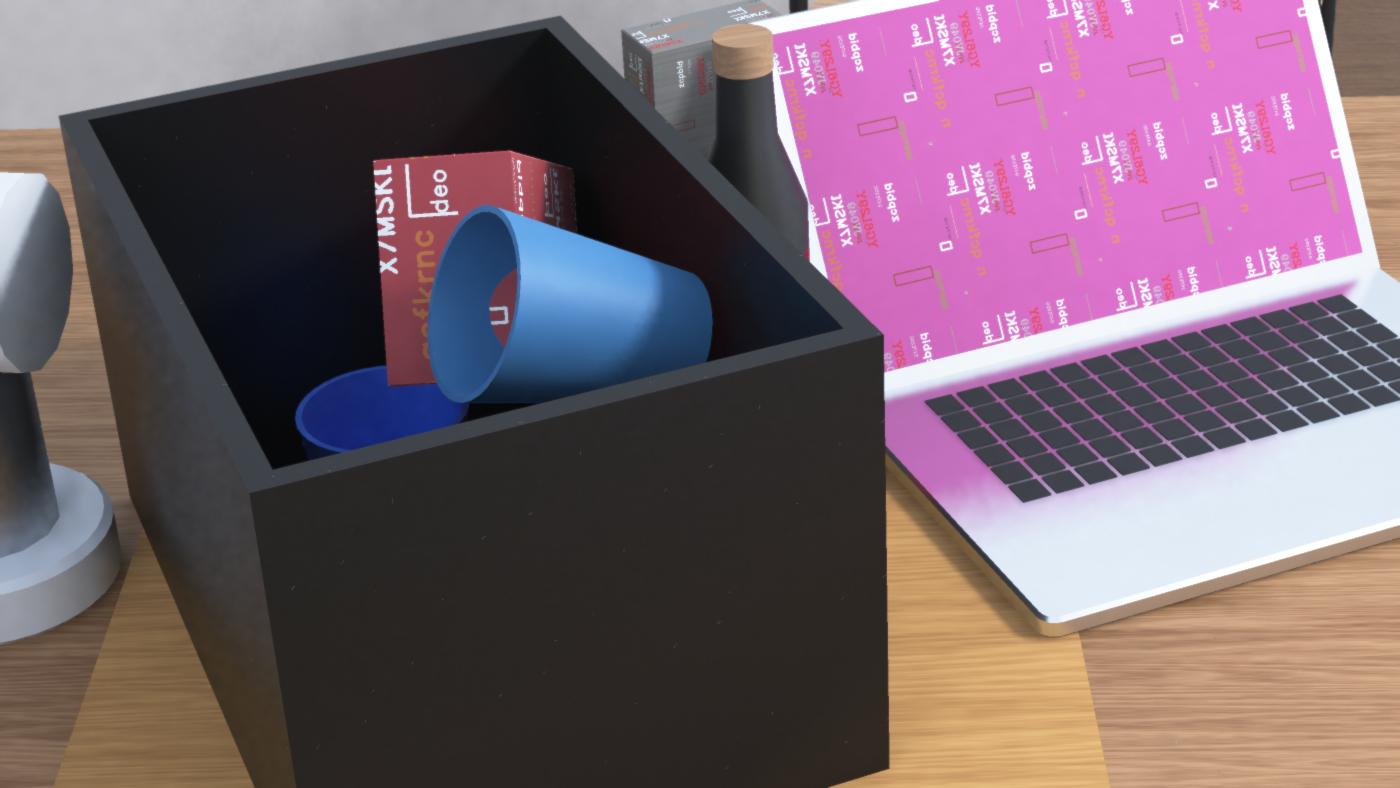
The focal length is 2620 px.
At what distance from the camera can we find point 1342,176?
4.948 ft

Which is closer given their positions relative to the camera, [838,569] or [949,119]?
[838,569]

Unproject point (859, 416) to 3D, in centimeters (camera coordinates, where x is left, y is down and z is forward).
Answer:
(-6.5, 0.9, 106.0)

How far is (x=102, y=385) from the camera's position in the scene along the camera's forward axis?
1.488 meters

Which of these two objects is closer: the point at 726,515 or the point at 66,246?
the point at 726,515

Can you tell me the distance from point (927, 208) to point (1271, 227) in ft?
0.694

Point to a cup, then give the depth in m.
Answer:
[560,313], 1.113 m

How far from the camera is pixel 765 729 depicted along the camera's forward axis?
1.118 meters

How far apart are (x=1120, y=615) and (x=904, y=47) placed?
1.183 ft

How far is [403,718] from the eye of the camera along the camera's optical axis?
1.041m

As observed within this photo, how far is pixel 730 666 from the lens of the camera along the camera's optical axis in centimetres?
109.4

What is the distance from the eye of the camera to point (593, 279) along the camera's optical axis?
112.7 centimetres

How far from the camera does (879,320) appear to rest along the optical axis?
1417 mm

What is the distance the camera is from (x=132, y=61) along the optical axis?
3560 mm

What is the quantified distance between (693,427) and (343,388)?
33.3cm

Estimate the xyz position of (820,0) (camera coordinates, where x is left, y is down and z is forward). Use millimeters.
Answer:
(-124, -404, 2686)

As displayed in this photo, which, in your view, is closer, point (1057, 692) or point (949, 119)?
point (1057, 692)

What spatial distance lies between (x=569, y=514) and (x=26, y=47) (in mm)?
2643
